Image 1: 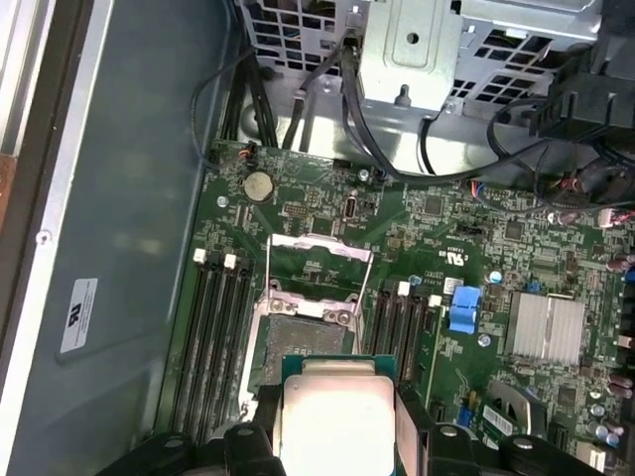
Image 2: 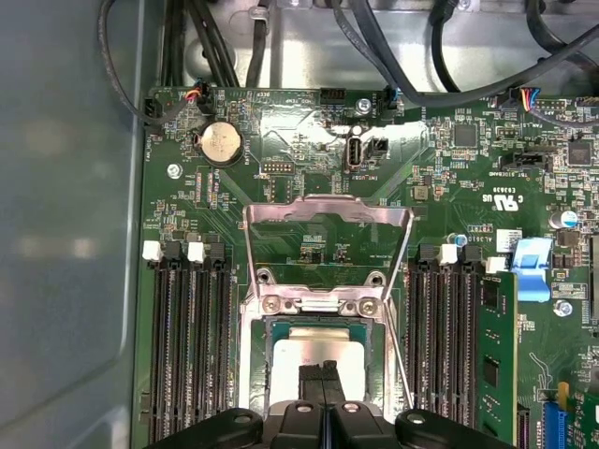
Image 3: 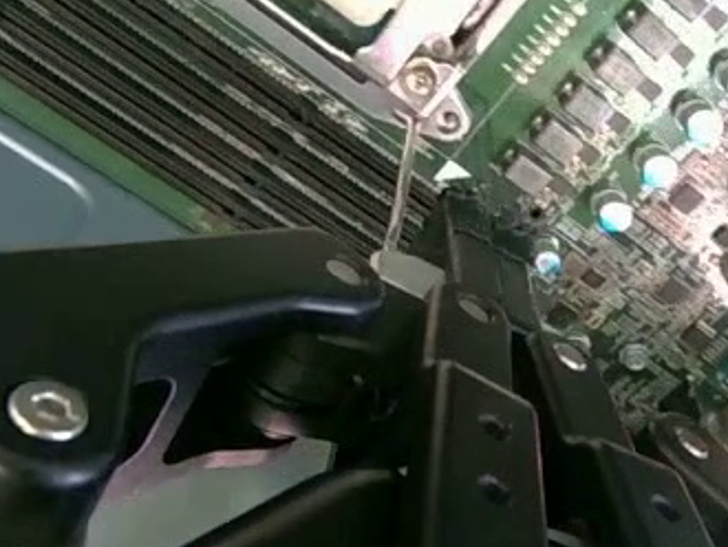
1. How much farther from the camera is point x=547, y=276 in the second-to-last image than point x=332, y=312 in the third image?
0.076 meters.
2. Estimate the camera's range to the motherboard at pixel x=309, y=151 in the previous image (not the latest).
~0.187 meters.
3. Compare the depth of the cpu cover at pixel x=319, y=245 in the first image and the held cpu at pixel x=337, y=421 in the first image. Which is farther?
The cpu cover.
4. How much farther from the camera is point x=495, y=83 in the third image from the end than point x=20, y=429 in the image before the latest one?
0.149 meters.
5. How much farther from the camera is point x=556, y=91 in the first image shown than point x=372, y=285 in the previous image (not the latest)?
0.038 meters.
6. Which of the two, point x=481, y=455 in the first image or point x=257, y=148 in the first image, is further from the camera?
Point x=257, y=148 in the first image.
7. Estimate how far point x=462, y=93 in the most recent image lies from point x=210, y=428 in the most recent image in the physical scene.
~0.121 meters.
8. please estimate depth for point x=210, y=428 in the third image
~0.107 meters.
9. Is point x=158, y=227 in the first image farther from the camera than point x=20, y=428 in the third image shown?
Yes.
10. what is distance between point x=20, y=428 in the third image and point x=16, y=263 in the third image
~0.023 meters.
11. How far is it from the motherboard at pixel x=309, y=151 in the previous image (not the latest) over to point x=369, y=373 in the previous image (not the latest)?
~0.113 meters.
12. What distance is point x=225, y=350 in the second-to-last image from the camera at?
~0.181 meters.
